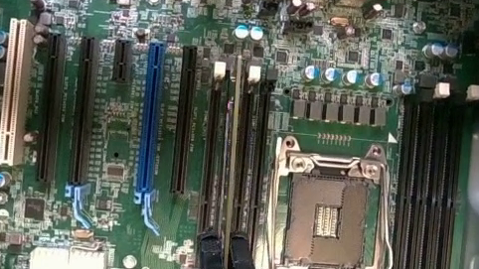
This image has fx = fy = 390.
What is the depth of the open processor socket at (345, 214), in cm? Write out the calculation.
Real size: about 7.6 cm
Edges: (269, 207), (388, 219)
Size in the image = sqrt((388 - 269)^2 + (219 - 207)^2) = 120 px
Distance from the camera = focal length * real size / size in the image = 390 * 7.6 / 120 = 24.7 cm
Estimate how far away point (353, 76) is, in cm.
24.1
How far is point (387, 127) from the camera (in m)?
0.250
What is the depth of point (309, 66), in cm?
24.1
